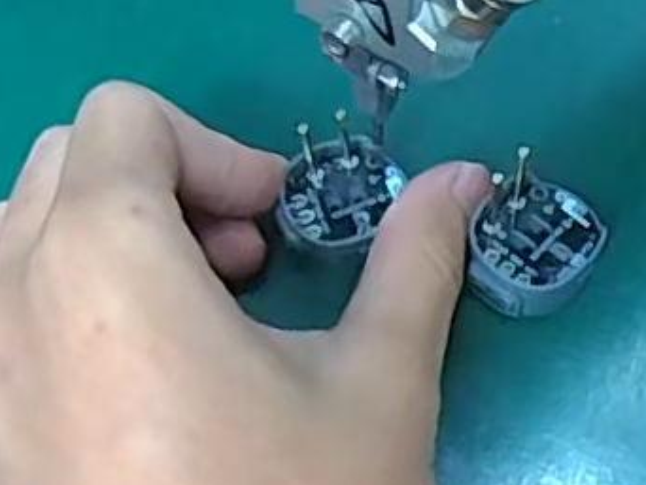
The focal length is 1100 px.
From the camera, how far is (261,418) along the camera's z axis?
0.544ft

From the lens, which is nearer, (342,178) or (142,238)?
(142,238)

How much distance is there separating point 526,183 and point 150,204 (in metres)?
0.087

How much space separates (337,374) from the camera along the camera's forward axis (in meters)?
0.181

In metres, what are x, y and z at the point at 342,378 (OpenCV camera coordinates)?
(0.003, 0.022, 0.181)

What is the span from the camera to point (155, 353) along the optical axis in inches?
6.41

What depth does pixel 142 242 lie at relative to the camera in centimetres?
17.1

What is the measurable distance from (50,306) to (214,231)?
2.27 inches

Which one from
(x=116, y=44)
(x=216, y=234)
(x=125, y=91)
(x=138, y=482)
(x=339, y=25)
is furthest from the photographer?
(x=116, y=44)

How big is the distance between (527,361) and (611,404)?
0.018 meters

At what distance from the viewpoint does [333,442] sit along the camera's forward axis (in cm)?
16.9

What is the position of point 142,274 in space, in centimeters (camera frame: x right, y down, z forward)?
(-2.7, 0.5, 16.8)

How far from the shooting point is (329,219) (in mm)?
230

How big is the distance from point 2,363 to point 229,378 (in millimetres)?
37

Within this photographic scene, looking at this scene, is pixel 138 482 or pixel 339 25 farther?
pixel 339 25

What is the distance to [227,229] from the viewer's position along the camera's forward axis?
22.4 centimetres

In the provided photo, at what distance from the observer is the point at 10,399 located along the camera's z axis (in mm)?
174

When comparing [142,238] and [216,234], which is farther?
[216,234]

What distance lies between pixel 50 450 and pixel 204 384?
26 mm

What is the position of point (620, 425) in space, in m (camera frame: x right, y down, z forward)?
(0.058, 0.036, 0.213)

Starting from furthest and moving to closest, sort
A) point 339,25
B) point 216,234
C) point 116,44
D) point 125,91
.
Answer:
point 116,44, point 216,234, point 125,91, point 339,25

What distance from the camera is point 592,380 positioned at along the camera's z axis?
0.217 metres

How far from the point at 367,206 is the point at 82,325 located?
0.265 ft
